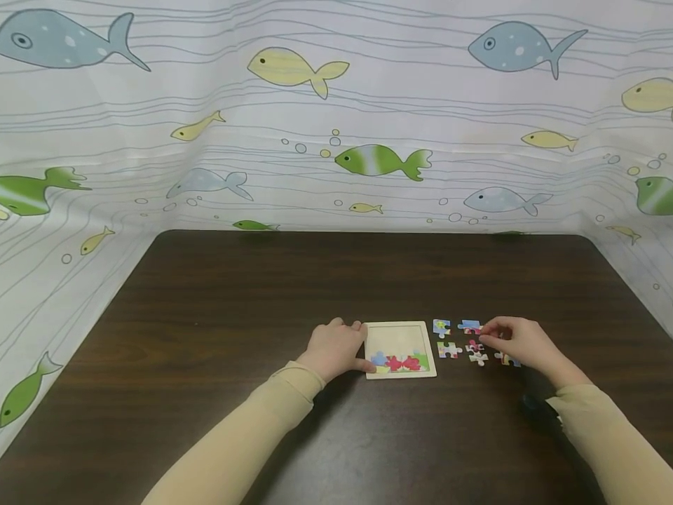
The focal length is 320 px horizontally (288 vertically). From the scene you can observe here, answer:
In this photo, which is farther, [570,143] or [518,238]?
[518,238]

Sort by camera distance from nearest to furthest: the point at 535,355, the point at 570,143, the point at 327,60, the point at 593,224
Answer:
the point at 535,355 < the point at 327,60 < the point at 570,143 < the point at 593,224

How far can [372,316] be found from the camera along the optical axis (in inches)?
22.82

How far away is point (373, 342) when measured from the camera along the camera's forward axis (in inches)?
21.51

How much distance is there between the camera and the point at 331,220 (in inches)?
28.27

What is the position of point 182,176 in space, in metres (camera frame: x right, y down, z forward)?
(-0.283, -0.157, 0.634)

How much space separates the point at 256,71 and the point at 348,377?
1.731 feet

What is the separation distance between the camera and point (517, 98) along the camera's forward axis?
48.2 centimetres

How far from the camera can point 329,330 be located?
1.586 ft

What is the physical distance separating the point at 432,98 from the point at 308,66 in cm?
19.3

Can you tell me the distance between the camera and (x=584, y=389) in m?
0.37

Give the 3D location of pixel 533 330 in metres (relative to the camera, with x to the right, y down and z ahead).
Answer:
(0.286, 0.125, 0.447)

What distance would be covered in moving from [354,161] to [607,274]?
0.59 m

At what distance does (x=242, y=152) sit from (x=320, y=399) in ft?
1.57

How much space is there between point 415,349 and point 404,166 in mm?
361

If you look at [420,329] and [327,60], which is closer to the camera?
[327,60]

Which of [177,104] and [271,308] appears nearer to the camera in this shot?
[177,104]

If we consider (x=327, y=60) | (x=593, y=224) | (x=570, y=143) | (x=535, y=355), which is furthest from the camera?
(x=593, y=224)

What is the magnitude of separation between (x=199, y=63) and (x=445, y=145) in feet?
1.30

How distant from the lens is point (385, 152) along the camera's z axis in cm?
57.4

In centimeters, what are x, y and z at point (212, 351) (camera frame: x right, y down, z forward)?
(-19.8, 17.7, 54.8)

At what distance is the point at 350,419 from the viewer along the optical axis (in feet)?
1.51

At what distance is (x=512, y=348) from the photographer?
1.487 ft
